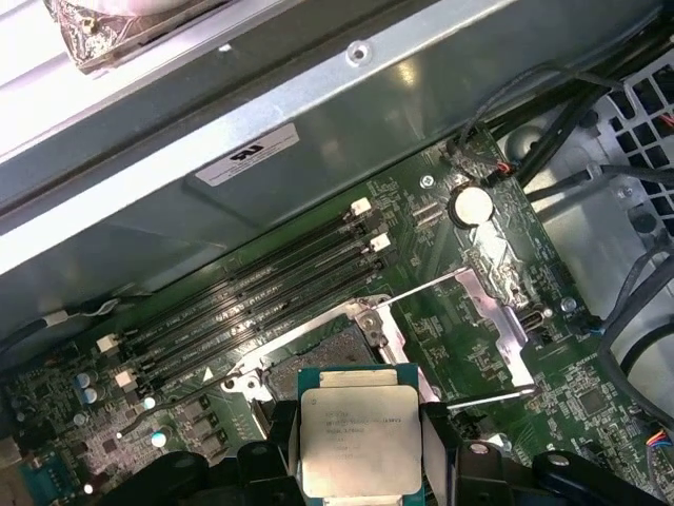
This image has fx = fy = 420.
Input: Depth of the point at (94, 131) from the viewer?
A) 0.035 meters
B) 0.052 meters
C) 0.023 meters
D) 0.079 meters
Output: D) 0.079 meters
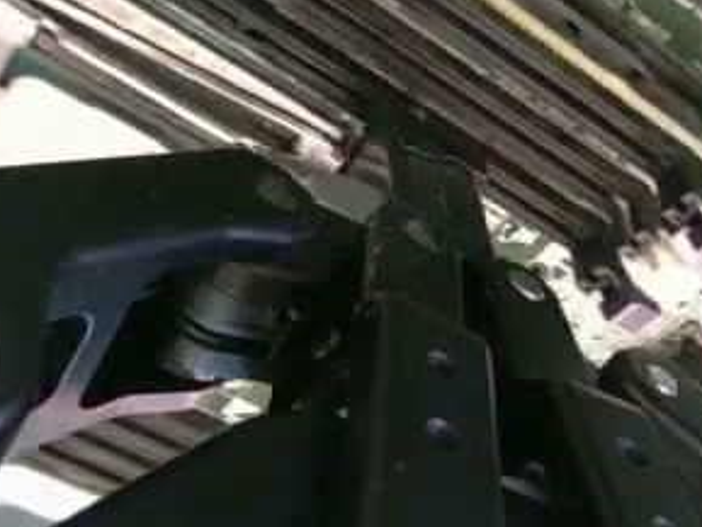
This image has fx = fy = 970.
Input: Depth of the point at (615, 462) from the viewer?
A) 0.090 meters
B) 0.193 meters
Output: A) 0.090 meters
